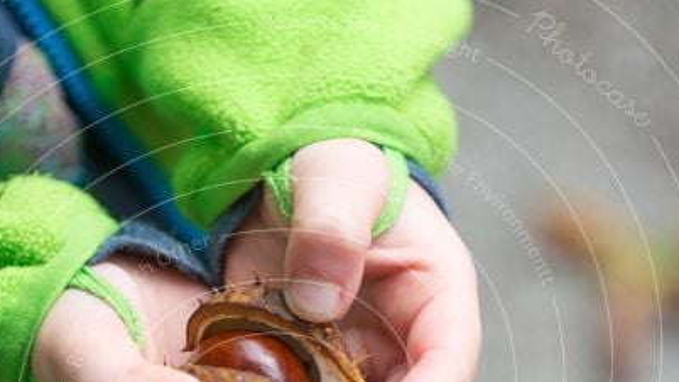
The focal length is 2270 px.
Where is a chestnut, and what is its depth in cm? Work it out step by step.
Pixel: (254, 355)
Endpoints: (201, 343), (306, 369)
Apparent size = √((306 - 201)² + (369 - 343)²) = 108 px
Physical size ≈ 2.9 cm
Distance = focal length × physical size / apparent size = 2270 × 2.9 / 108 = 61.0 cm
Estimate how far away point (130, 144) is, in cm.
71.3
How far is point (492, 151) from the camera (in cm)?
83.7
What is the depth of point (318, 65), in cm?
65.7
